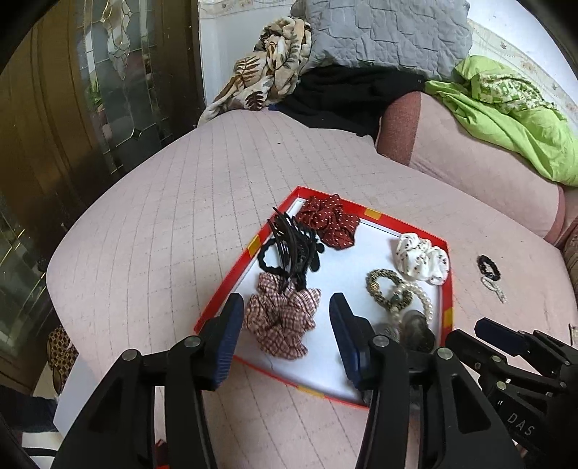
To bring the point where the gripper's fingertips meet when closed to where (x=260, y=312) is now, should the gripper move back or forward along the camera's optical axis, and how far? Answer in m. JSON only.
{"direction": "forward", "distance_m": 0.071}

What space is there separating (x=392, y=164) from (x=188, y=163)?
0.506 meters

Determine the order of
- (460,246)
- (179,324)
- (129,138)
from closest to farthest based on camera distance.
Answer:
(179,324)
(460,246)
(129,138)

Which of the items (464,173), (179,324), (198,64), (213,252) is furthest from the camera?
(198,64)

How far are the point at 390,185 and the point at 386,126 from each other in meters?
0.241

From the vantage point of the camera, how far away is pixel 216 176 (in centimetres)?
41.7

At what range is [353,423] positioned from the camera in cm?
15.6

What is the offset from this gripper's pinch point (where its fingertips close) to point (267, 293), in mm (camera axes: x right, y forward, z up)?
(-20, 86, -16)

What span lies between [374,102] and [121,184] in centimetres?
70.7

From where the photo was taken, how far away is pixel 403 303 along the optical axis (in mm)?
237

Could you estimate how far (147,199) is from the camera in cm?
37.3

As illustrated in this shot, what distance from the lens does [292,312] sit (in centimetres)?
20.4

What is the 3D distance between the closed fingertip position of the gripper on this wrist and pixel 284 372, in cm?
10.9

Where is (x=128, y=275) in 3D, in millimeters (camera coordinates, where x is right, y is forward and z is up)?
(-227, 255, -48)

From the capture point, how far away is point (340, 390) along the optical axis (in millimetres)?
178

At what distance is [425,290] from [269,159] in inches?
15.53

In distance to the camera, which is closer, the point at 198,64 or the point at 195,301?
the point at 195,301

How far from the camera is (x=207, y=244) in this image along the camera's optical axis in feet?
0.980

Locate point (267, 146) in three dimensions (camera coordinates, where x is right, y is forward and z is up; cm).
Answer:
(-4.8, 50.3, 23.1)

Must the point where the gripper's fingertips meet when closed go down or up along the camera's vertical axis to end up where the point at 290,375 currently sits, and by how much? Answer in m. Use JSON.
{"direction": "down", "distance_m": 0.095}

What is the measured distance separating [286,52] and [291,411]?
0.837m

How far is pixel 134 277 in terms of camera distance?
0.254 meters

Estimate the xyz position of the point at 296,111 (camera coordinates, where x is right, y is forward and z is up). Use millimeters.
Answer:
(26, 619, 413)

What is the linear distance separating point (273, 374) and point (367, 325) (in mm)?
146

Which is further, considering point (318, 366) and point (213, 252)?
point (213, 252)

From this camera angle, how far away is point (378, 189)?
416mm

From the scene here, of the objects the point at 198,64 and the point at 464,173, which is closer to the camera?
the point at 464,173
